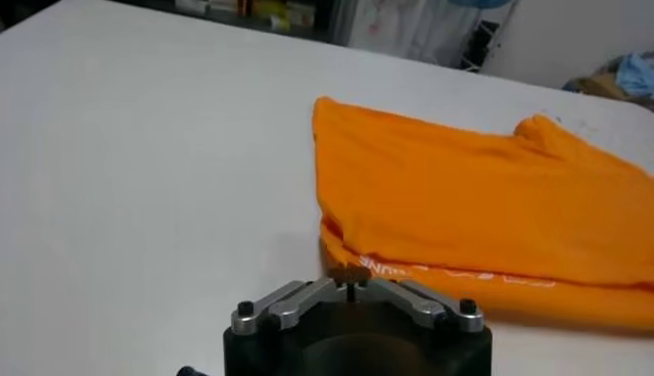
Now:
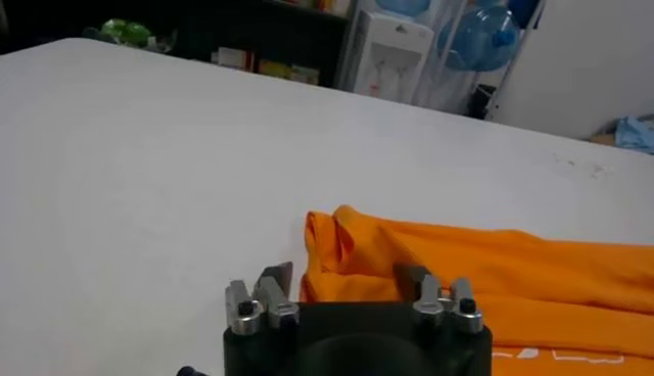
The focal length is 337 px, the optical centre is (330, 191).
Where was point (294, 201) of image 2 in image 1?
[305, 168]
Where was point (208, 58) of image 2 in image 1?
out of view
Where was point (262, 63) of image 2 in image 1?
[255, 2]
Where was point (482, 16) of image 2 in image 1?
out of view
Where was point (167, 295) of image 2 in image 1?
[214, 252]
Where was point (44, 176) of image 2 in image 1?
[93, 153]
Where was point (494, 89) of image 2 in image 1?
[496, 26]
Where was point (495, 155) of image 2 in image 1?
[485, 113]
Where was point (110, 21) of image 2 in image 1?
out of view
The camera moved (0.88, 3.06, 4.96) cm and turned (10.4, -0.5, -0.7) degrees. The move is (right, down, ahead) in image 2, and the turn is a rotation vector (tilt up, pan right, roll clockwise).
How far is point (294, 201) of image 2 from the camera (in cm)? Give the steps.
Same point in image 1: (305, 168)
Lens distortion: small
Corrected for the turn = (305, 168) rotated by (-10.4, 0.5, 0.7) degrees = (308, 229)
Shift in y = 229 - 201 = 28 px
Pixels from centre = 229 - 191 = 38 px
Depth = (focal length × move down - pixels from centre × move ahead) / shift = (337 × 3.06 - 38 × 4.96) / 28 = (1031.22 - 188.48) / 28 = 842.74 / 28 = 30.1 cm
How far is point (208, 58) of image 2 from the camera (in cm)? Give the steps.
Same point in image 1: out of view, so can't triangulate
Depth by eye ≈ 177.8 cm
